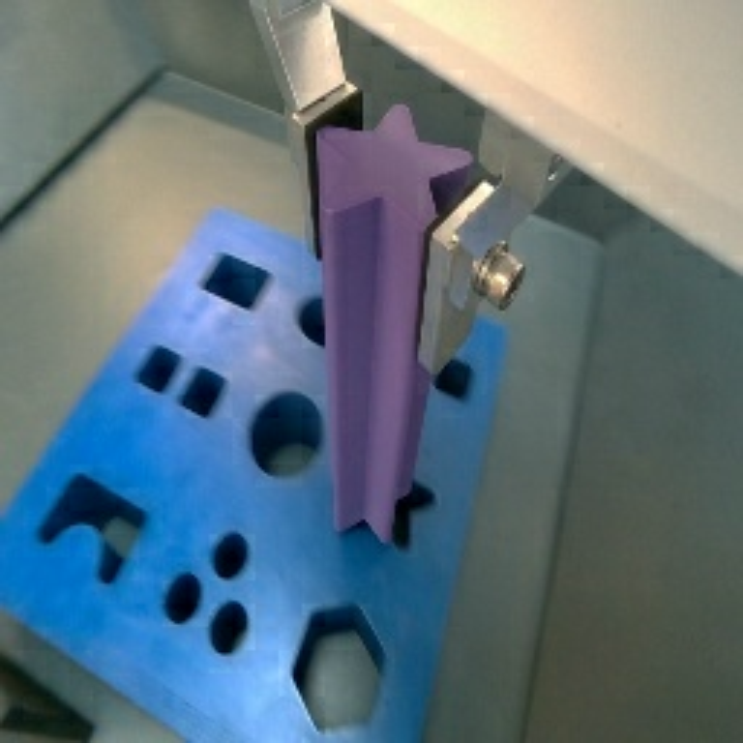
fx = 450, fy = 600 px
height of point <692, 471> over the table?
About 6 cm.

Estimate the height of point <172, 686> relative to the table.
About 5 cm.

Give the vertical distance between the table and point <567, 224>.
About 0 cm.

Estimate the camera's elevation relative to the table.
About 28 cm.

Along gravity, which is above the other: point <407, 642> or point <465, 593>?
Point <407, 642>.

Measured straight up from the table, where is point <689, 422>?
About 6 cm.

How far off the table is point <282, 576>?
About 5 cm.

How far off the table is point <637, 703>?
About 5 cm.

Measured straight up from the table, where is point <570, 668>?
About 2 cm.

